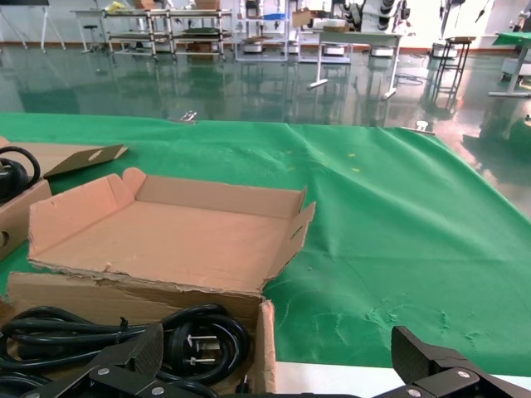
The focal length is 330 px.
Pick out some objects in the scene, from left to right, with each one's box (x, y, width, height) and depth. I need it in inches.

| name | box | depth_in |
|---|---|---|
| green tablecloth | [0, 114, 531, 262] | 15.9 |
| open cardboard box | [0, 137, 127, 123] | 22.3 |
| black power cable | [0, 146, 41, 57] | 14.5 |
| black power cable | [0, 304, 250, 94] | 9.9 |
| open cardboard box | [9, 168, 306, 224] | 13.5 |
| metal shelf rack | [103, 10, 69, 51] | 197.3 |
| metal shelf rack | [168, 9, 64, 52] | 177.5 |
| open cardboard box | [292, 7, 21, 20] | 123.6 |
| metal shelf rack | [297, 27, 56, 38] | 180.7 |
| white folding table | [308, 31, 94, 69] | 105.9 |
| black stool | [435, 36, 40, 57] | 140.2 |

